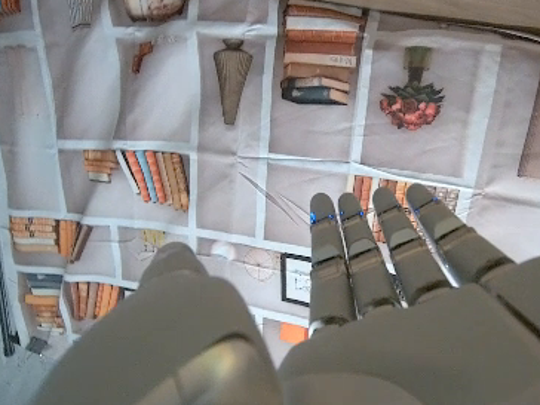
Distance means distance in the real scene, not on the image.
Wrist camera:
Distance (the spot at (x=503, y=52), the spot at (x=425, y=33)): 115 mm
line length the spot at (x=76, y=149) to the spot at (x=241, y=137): 396 mm
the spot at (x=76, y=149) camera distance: 814 mm
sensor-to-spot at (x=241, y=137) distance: 635 mm
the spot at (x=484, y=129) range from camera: 446 mm
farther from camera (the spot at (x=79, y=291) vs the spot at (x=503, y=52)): the spot at (x=79, y=291)
